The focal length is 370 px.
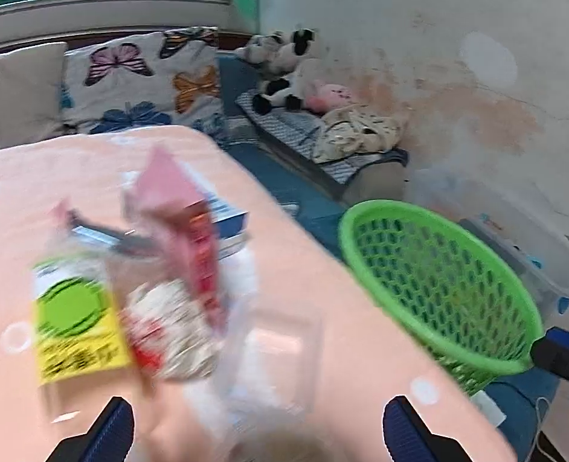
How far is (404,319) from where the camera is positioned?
0.288 m

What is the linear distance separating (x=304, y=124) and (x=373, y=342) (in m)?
1.073

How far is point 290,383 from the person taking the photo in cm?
22.6

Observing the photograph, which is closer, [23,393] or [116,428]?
[116,428]

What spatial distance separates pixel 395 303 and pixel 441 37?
1021 mm

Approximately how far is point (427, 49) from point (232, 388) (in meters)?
1.159

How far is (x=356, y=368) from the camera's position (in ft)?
0.812

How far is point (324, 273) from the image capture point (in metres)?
0.329

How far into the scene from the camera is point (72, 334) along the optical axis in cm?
16.8

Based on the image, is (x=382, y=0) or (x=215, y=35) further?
(x=215, y=35)

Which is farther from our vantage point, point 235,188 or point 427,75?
point 427,75

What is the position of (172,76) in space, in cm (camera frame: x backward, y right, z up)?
(-112.2, -35.2, 52.6)

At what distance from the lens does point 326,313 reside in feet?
0.946

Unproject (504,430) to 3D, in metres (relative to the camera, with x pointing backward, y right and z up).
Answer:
(-0.540, 0.429, -0.349)

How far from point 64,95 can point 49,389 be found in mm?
1101

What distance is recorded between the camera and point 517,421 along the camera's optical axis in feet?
1.853

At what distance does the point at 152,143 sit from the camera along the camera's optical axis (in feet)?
1.696

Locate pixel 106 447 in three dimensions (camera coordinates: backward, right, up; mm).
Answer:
(-75, -46, -54)

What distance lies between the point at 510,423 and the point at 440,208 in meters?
0.466

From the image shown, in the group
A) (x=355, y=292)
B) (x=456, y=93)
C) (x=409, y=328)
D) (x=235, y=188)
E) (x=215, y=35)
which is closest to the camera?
(x=409, y=328)

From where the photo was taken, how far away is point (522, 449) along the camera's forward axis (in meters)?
0.513

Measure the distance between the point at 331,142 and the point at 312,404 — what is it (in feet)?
3.130

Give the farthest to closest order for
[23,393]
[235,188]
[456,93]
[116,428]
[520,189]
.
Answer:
[456,93] → [520,189] → [235,188] → [23,393] → [116,428]
